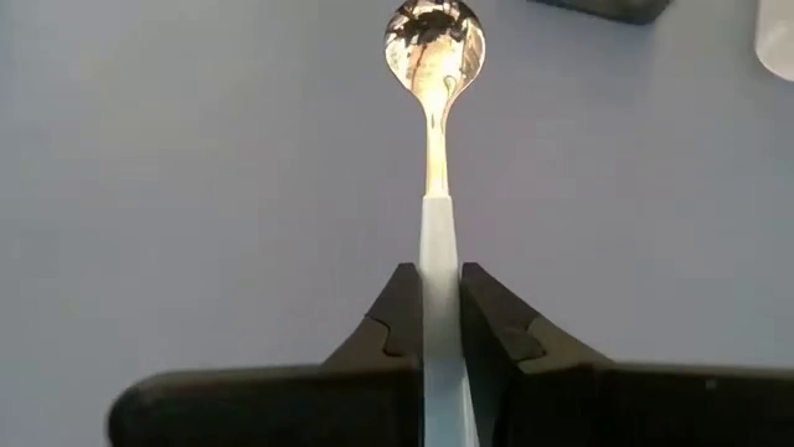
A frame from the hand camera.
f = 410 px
Input: In the image seen by the wrist camera, must the arm shift upward or downward to aim at the silver spoon at x=434, y=30? Tell me briefly.
Output: In the picture, up.
